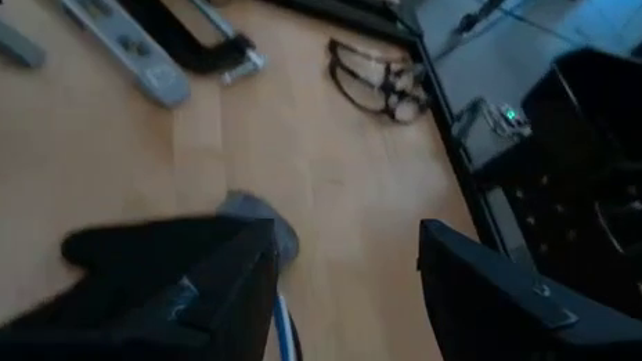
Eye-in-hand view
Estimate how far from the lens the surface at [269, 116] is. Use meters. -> 0.452 meters
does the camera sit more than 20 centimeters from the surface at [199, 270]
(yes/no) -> no
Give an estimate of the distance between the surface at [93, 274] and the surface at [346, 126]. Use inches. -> 12.3 inches
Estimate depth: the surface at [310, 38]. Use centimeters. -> 55.7 centimeters
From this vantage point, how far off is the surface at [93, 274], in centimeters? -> 26.8 centimeters
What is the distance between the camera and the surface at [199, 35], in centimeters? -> 45.3 centimeters
